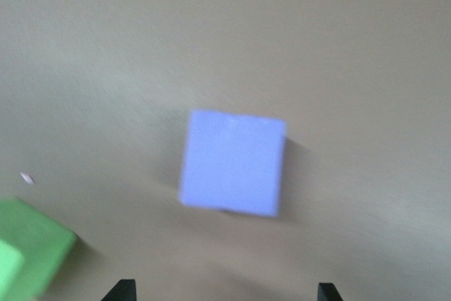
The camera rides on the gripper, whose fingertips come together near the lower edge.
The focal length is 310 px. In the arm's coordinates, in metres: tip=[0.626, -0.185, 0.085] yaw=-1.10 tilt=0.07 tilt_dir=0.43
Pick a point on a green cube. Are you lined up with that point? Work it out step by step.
Green cube: pixel (29, 244)
Spot straight below the gripper: (234, 255)
Offset right in the image ≈ -0.135 m
Offset up in the image ≈ 0.022 m
Image right, in the arm's axes = (cos(yaw), sin(yaw)) = (cos(-1.10), sin(-1.10)) = (0.454, -0.891)
Image up, in the arm's axes = (-sin(yaw), cos(yaw)) = (0.891, 0.454)
Move = offset right × image right + offset up × image up = -0.135 × (0.454, -0.891) + 0.022 × (0.891, 0.454) = (-0.042, 0.130) m
Goal = tip + move = (0.626, -0.185) + (-0.042, 0.130) = (0.584, -0.055) m
Distance to move = √((-0.042)² + 0.130²) = 0.137 m
Lined up (within 0.02 m)? 0.137 ≥ 0.02, so no
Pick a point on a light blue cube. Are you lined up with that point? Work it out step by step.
Light blue cube: pixel (234, 151)
Spot straight below the gripper: (234, 255)
Offset right in the image ≈ 0.005 m
Offset up in the image ≈ 0.080 m
Image right, in the arm's axes = (cos(yaw), sin(yaw)) = (cos(-1.10), sin(-1.10)) = (0.454, -0.891)
Image up, in the arm's axes = (-sin(yaw), cos(yaw)) = (0.891, 0.454)
Move = offset right × image right + offset up × image up = 0.005 × (0.454, -0.891) + 0.080 × (0.891, 0.454) = (0.074, 0.032) m
Goal = tip + move = (0.626, -0.185) + (0.074, 0.032) = (0.700, -0.153) m
Distance to move = √(0.074² + 0.032²) = 0.081 m
Lined up (within 0.02 m)? 0.081 ≥ 0.02, so no
